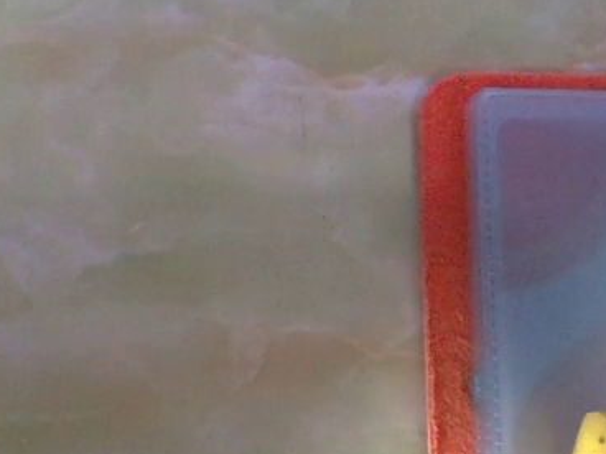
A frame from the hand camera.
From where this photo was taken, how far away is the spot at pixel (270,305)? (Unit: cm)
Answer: ~10.5 cm
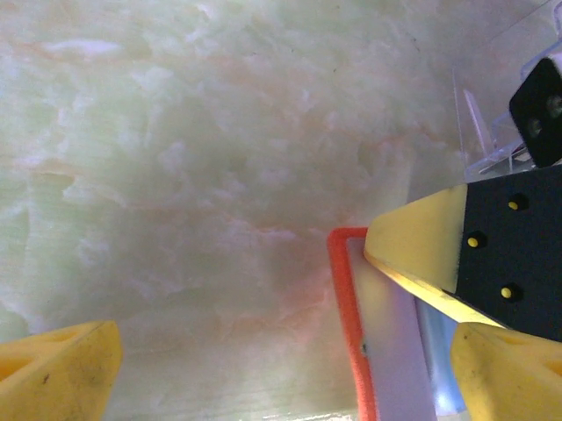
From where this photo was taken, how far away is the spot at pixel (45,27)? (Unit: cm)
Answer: ~14.9 cm
